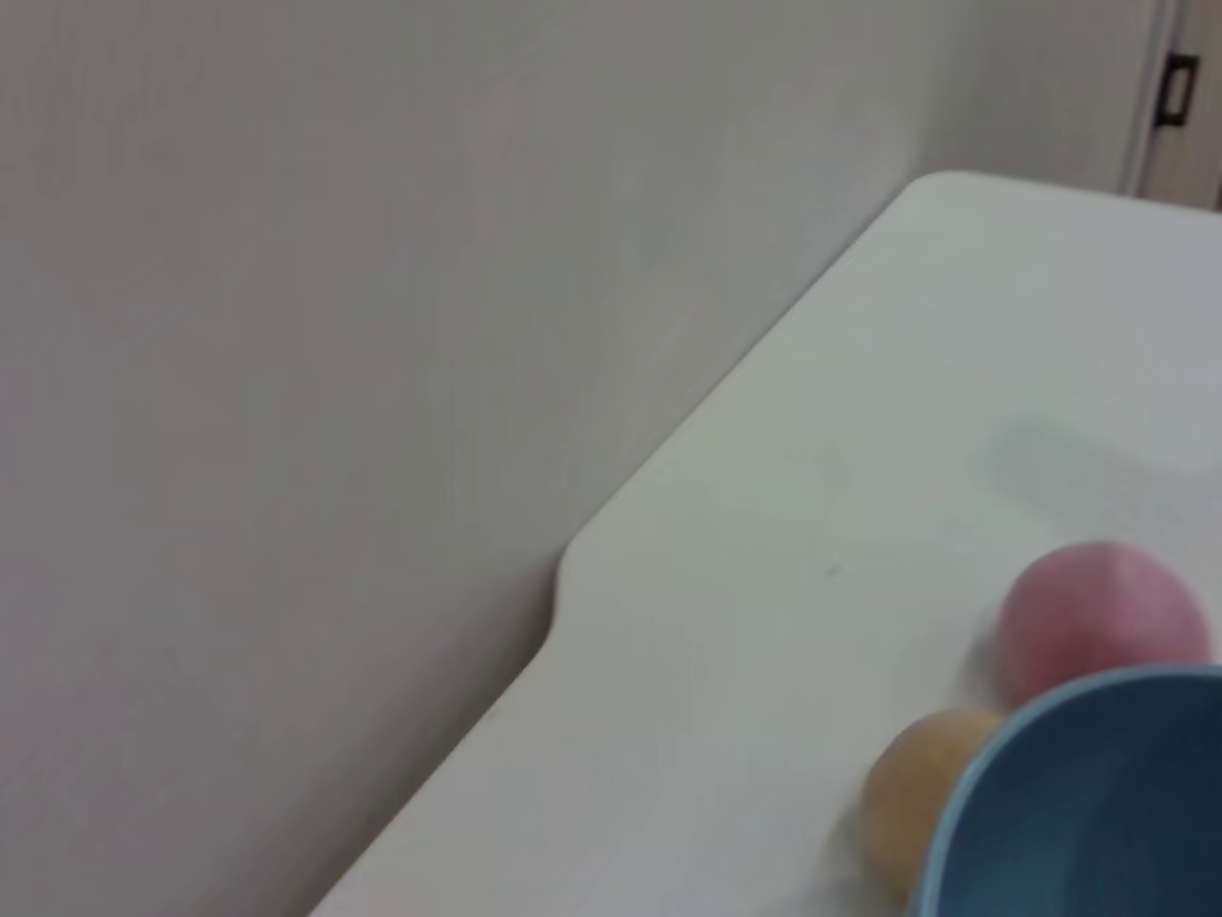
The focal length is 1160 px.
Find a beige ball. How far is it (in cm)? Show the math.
Position in the image: (909, 782)
Endpoints: (873, 865), (954, 709)
Apparent size = √((954 - 873)² + (865 - 709)²) = 176 px
Physical size ≈ 4.9 cm
Distance from the camera = focal length · physical size / apparent size = 1160 · 4.9 / 176 = 32.3 cm
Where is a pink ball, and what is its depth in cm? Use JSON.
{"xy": [1096, 606], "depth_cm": 35.5}
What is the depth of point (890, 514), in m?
0.458
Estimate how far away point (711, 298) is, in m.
0.509
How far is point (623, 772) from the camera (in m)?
0.376
